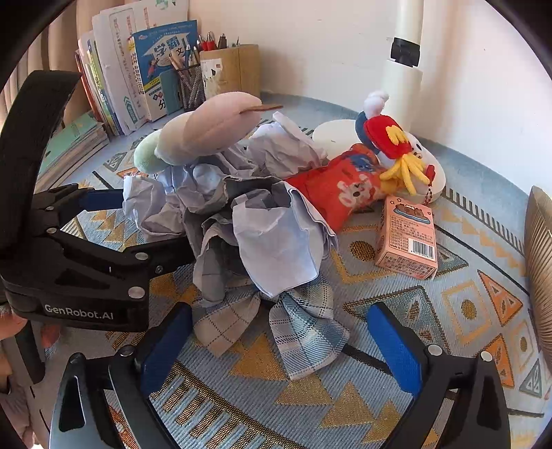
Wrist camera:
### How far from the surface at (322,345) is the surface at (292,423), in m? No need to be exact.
0.05 meters.

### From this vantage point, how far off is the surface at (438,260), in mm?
132 millimeters.

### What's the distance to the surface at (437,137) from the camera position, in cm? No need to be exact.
21 centimeters.

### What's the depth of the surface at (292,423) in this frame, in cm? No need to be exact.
8 centimeters.

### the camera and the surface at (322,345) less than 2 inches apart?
Nope.

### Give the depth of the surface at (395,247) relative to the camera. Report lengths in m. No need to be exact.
0.12 meters.

